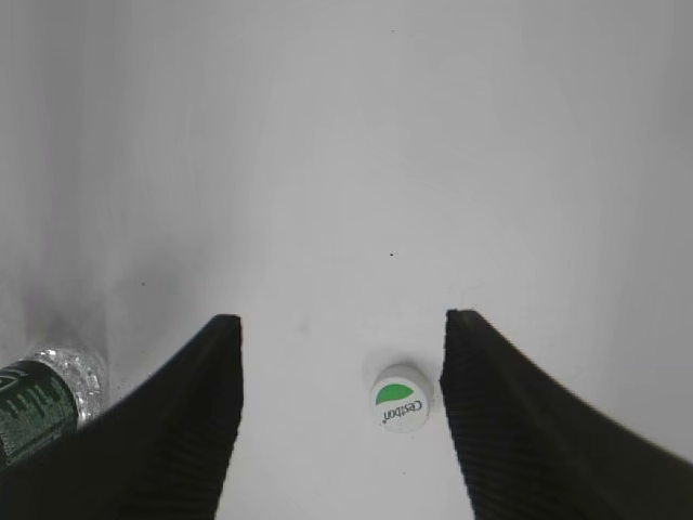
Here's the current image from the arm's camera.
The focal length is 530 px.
[request] is the gripper right of the bottle @ x=54, y=389
(Y/N)
[reply] Y.
[request] Determine, in the wrist camera frame, whether the TCP must shift up or down to point straight at the white cap.
[reply] Down.
[request] In the image seen by the wrist camera, must the arm shift upward or downward to aim at the bottle @ x=54, y=389?
[reply] Down.
[request] Left or right of the claw is the white cap?
[reply] Right.
[request] Robot, how far forward along the gripper's pointing direction is the bottle @ x=54, y=389 from your fingertips (centimetres)?
[reply] Around 14.6 cm.
[request] Tell me how far into the scene the white cap sits, measured from the camera. [centimetres]
[reply] Around 26.0 cm.
